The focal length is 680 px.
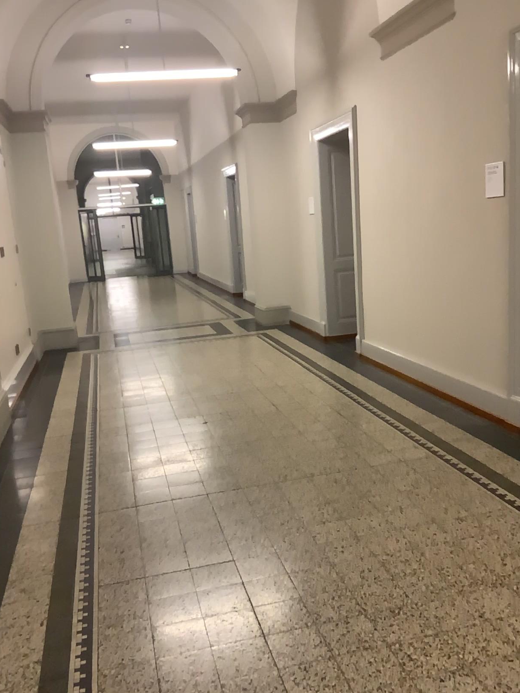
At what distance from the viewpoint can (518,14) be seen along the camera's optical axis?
407 centimetres

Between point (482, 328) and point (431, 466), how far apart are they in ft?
4.24

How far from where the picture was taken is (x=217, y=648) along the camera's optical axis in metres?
2.45

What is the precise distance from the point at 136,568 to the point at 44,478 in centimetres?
142

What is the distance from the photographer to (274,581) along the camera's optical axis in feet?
9.44

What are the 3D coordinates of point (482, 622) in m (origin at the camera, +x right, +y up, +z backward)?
(0.81, -1.01, -2.47)

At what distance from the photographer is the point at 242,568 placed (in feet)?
9.84

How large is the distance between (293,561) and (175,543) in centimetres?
62

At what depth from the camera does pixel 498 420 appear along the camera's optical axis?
468 centimetres

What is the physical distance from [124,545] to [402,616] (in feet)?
4.60

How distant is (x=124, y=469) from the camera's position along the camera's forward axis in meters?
4.31

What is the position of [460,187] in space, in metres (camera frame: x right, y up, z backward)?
(1.41, 1.12, -4.81)

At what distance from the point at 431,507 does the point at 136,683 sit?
1757 mm

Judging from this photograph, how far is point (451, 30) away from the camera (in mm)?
4730

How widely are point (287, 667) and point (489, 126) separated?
3578mm

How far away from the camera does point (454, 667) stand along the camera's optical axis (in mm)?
2248

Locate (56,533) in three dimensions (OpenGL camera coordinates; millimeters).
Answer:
(-1034, -952, -3481)

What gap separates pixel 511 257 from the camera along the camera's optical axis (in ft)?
14.0
